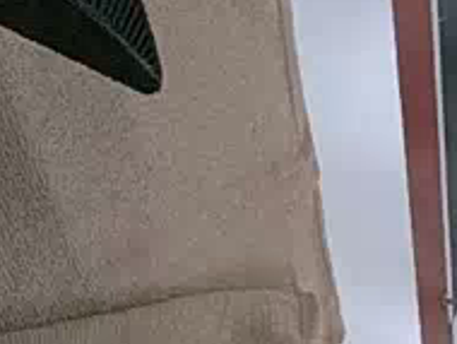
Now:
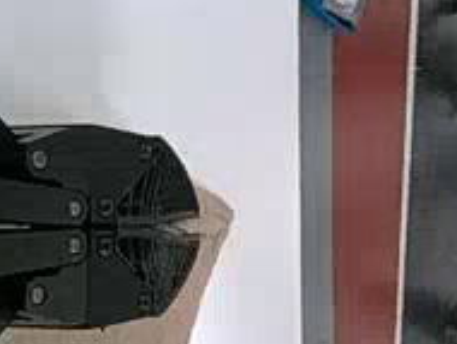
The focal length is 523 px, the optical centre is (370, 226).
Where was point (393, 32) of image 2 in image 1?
out of view
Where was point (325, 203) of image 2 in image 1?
hidden
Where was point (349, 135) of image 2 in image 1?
hidden
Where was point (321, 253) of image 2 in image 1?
hidden
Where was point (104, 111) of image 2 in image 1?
out of view
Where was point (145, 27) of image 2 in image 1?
out of view
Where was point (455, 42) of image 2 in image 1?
out of view
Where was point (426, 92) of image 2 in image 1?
out of view
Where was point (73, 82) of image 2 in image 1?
out of view
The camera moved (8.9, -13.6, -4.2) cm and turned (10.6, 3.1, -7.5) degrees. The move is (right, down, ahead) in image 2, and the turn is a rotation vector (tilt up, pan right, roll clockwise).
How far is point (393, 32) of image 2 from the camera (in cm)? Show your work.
Match in image 1: out of view, so can't triangulate
Depth by eye ≈ 269.5 cm
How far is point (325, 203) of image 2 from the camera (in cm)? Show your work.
Match in image 1: hidden, so can't triangulate
Depth by eye ≈ 234.3 cm
